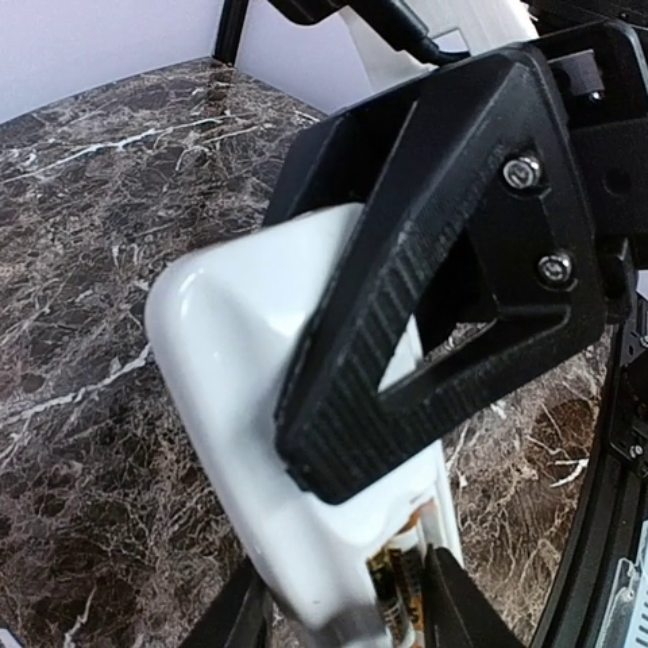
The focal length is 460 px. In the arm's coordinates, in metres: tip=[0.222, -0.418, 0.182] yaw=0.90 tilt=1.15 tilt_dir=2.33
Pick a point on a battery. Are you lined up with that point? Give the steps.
Battery: pixel (393, 594)
Where the gripper would land if lowered straight down: (348, 570)
Gap right in the image ~ 0.009 m
Gap up in the image ~ -0.005 m
Image right, in the arm's axes = (cos(yaw), sin(yaw)) = (cos(0.90), sin(0.90)) = (0.622, 0.783)
Image up, in the arm's axes = (-sin(yaw), cos(yaw)) = (-0.783, 0.622)
Move = gap right * image right + gap up * image up = 0.009 * (0.622, 0.783) + (-0.005) * (-0.783, 0.622) = (0.010, 0.004) m
New position = tip + move = (0.222, -0.418) + (0.010, 0.004) = (0.232, -0.414) m
Distance to move = sqrt(0.010**2 + 0.004**2) = 0.011 m
Lined up (within 0.02 m)? 0.011 < 0.02, so yes
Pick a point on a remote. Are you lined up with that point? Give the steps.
Remote: pixel (234, 392)
Where the gripper would land if lowered straight down: (348, 570)
Gap right in the image ~ -0.030 m
Gap up in the image ~ 0.016 m
Image right, in the arm's axes = (cos(yaw), sin(yaw)) = (cos(0.90), sin(0.90)) = (0.622, 0.783)
Image up, in the arm's axes = (-sin(yaw), cos(yaw)) = (-0.783, 0.622)
Move = gap right * image right + gap up * image up = -0.030 * (0.622, 0.783) + 0.016 * (-0.783, 0.622) = (-0.031, -0.014) m
New position = tip + move = (0.222, -0.418) + (-0.031, -0.014) = (0.191, -0.432) m
Distance to move = sqrt((-0.031)**2 + (-0.014)**2) = 0.034 m
Lined up (within 0.02 m)? 0.034 >= 0.02, so no
